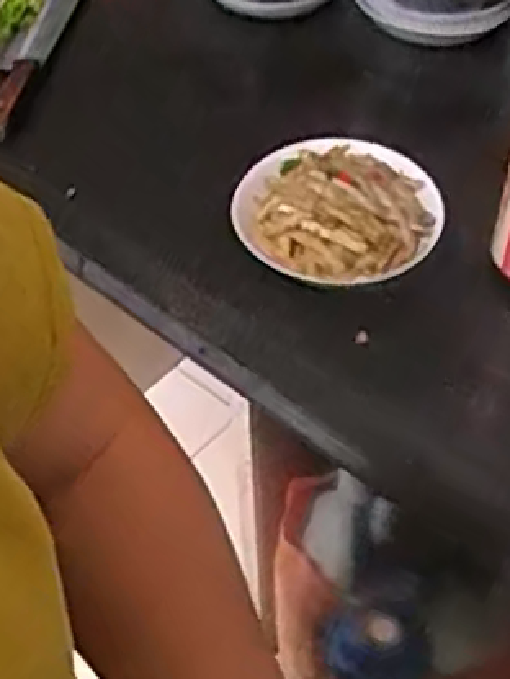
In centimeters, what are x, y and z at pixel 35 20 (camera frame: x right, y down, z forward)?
(-25.2, -36.6, 111.3)

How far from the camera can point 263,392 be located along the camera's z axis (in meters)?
0.77

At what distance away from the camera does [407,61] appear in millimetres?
1075

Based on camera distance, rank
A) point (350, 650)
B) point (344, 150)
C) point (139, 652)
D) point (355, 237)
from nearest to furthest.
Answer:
point (139, 652), point (350, 650), point (355, 237), point (344, 150)

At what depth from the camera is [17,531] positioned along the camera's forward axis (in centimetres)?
26.4

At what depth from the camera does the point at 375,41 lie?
1095 mm

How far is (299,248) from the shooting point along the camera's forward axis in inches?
32.46

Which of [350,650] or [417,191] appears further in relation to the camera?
[417,191]

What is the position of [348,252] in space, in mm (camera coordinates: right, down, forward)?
(82, -75, 811)

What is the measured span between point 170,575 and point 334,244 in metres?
0.47

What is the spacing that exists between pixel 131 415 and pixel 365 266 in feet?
1.44

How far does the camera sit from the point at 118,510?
40.2 cm

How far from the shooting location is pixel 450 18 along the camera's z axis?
974mm

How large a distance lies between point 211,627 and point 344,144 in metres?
0.60

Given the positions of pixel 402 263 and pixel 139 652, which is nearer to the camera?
pixel 139 652

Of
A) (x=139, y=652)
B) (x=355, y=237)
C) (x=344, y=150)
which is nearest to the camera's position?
(x=139, y=652)

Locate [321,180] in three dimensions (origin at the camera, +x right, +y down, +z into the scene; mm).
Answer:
(59, -140, 831)

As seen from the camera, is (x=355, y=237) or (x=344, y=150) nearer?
(x=355, y=237)

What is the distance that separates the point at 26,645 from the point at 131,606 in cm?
14.4

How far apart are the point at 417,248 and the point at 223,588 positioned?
1.617 ft

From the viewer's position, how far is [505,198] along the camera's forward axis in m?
0.75

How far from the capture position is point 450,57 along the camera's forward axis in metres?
1.02

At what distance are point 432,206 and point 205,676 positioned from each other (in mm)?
556
